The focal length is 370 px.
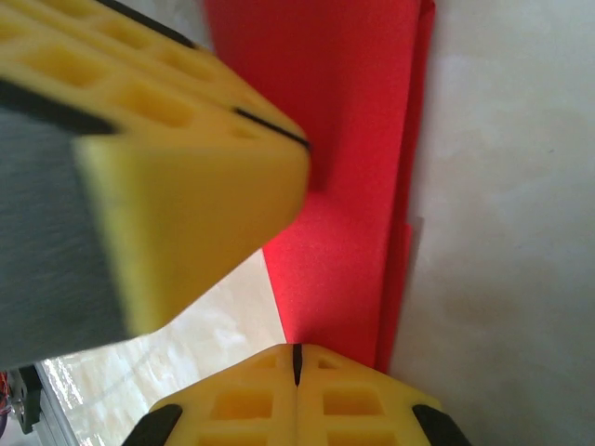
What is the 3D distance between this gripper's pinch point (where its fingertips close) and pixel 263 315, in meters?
0.018

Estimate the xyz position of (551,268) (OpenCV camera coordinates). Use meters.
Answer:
(0.040, 0.007, 0.057)

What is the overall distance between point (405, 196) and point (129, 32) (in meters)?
0.061

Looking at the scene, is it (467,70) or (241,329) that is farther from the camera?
(241,329)

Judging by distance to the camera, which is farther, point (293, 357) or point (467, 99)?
point (293, 357)

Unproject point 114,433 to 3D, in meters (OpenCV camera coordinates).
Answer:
(-0.100, 0.113, 0.198)

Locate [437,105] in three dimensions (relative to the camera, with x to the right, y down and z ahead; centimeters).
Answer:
(2.5, -2.2, 6.6)

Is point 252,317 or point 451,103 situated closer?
point 451,103

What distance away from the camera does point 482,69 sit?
0.198ft

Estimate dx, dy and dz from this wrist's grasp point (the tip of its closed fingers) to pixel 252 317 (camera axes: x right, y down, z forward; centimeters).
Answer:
(-1.4, -0.9, 1.4)

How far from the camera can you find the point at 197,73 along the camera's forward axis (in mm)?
73

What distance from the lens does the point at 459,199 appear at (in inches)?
2.57

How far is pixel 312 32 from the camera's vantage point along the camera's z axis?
77mm

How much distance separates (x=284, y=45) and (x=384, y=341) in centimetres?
7.0

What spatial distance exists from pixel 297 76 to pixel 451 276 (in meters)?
0.053

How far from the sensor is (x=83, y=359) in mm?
216

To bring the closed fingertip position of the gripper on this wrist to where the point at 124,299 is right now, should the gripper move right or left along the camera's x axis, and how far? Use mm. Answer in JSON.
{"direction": "left", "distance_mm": 26}

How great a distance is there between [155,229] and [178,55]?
4.1 cm

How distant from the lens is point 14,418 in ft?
1.178

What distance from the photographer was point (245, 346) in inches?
4.39

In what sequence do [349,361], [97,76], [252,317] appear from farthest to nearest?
[252,317], [349,361], [97,76]

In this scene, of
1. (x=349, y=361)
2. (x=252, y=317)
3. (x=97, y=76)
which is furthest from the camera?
(x=252, y=317)

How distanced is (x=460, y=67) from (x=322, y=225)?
41 millimetres

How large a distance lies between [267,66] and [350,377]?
0.238ft

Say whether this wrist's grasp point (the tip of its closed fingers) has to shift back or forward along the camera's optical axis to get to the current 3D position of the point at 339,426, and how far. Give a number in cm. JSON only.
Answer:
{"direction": "back", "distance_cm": 3.5}

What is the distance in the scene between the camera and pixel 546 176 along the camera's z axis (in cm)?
5.6

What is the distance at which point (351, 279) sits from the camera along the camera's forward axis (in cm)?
7.9
